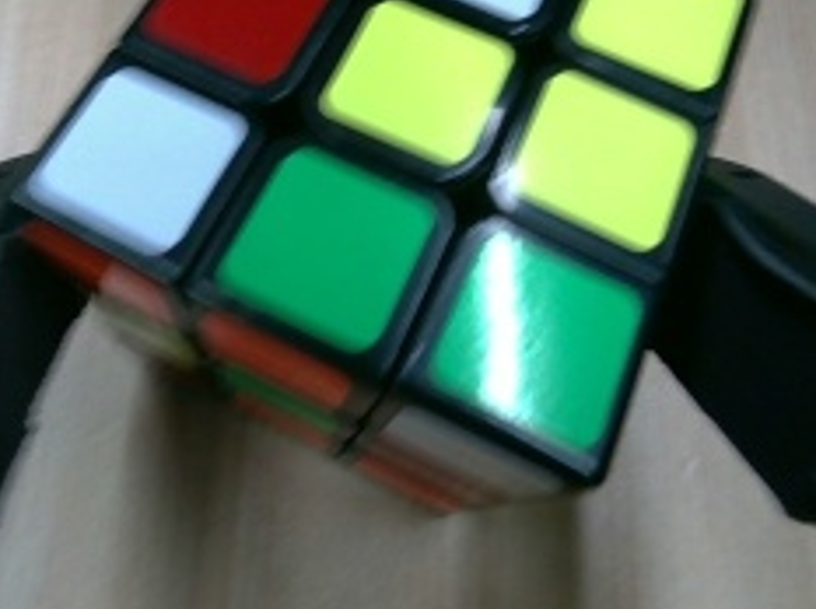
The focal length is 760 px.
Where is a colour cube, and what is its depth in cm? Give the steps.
Location: (362, 180)
Edge pixels: (109, 59), (664, 275)
Apparent span = √((664 − 109)² + (275 − 59)²) = 596 px
True span ≈ 5.0 cm
Depth = focal length × true span / apparent span = 760 × 5.0 / 596 = 6.4 cm
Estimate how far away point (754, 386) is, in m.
0.071
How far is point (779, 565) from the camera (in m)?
0.110
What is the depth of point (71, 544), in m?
0.107
